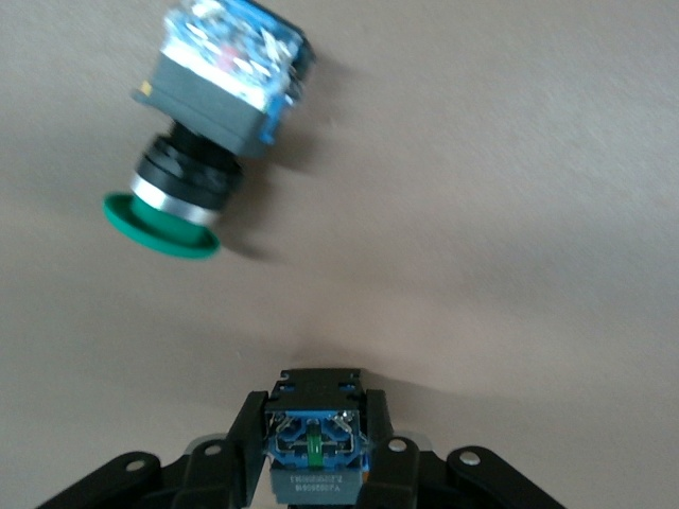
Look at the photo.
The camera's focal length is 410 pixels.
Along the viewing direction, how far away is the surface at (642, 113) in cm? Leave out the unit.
13.3

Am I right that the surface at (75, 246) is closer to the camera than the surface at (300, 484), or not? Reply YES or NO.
NO

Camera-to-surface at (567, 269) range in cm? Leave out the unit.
14.8

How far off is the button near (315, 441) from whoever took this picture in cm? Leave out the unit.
13.7

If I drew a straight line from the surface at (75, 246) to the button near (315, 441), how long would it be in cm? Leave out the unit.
12.0

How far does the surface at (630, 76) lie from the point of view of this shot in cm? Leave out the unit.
13.0

